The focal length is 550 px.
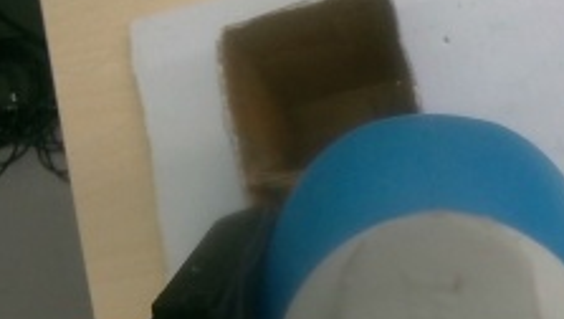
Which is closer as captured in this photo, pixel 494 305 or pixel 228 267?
pixel 494 305

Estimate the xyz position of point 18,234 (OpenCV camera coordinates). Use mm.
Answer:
(-576, 170, 1312)

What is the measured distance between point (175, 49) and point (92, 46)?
0.300 ft

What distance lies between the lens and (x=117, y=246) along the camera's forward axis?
52.8cm

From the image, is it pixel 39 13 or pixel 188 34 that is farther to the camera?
pixel 39 13

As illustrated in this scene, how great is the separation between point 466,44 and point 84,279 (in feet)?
3.426

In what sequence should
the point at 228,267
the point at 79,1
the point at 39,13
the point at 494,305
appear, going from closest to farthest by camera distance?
the point at 494,305, the point at 228,267, the point at 79,1, the point at 39,13

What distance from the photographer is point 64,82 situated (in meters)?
0.571

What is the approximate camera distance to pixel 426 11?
0.473 m

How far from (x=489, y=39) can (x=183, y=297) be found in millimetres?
441

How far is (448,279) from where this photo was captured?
0.062m

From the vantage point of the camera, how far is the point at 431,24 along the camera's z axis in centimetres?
47.0

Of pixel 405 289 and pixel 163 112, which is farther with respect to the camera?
pixel 163 112

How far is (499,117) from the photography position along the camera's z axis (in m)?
0.441

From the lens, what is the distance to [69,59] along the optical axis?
0.573 meters

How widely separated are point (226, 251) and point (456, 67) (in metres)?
0.411

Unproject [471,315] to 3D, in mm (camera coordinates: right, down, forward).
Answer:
(22, 18, 59)

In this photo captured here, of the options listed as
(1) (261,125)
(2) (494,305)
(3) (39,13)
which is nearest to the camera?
(2) (494,305)

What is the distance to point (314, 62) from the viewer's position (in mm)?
403

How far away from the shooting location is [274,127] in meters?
0.401

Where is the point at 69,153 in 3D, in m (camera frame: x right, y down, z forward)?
(-0.197, -0.004, 0.559)

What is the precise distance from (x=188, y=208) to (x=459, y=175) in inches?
17.30

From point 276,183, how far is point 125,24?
0.313 m
